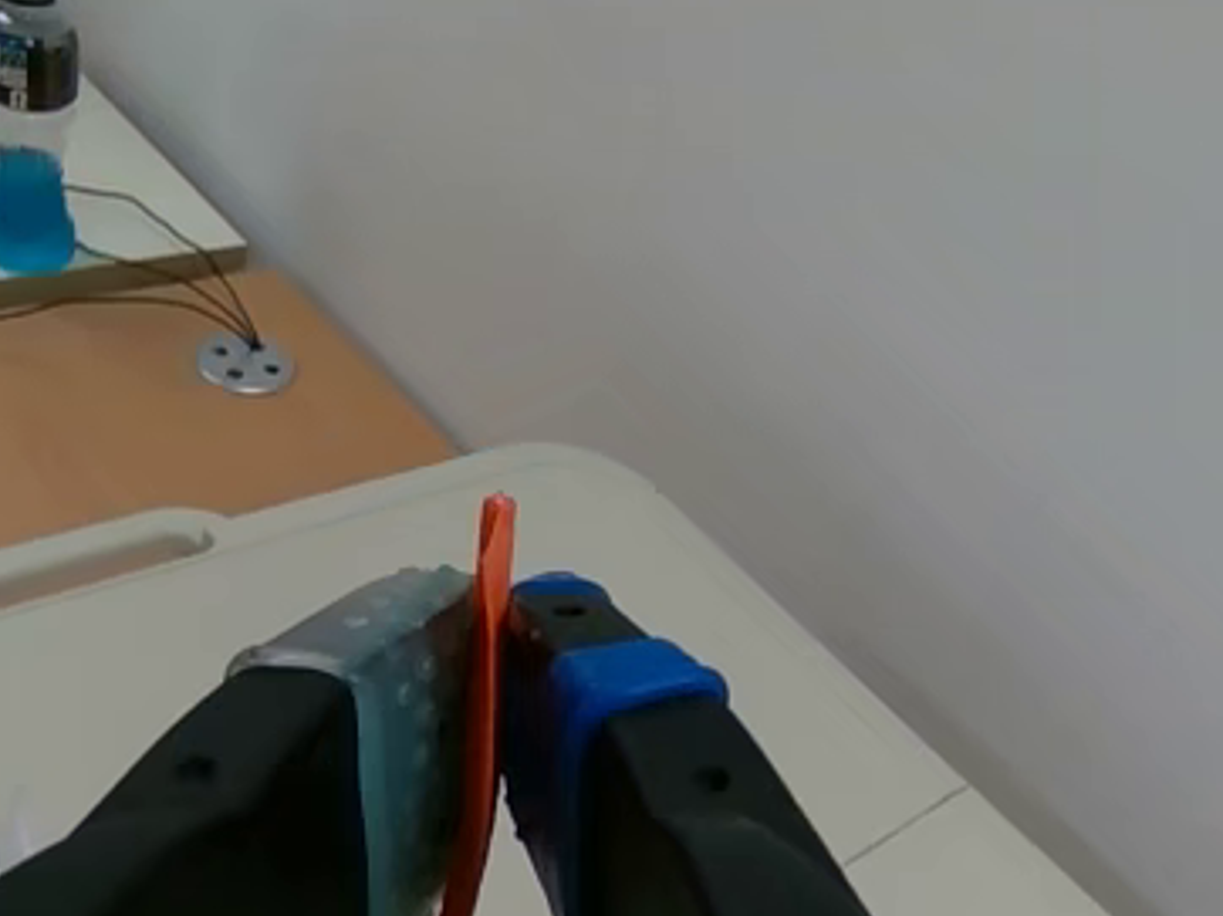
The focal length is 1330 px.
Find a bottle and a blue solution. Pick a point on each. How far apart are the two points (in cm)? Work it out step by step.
Bottle: at (18, 35), depth ≈ 88.7 cm
Blue solution: at (28, 231), depth ≈ 99.5 cm
Offset across the image ≈ 11.1 cm
Depth offset = 99.5 - 88.7 = 10.8 cm
Distance = √(offset across the image² + depth offset²) = √(11.1² + 10.8²) = 15.5 cm
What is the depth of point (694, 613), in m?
0.613
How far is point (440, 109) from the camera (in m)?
0.906
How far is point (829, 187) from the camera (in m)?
0.702
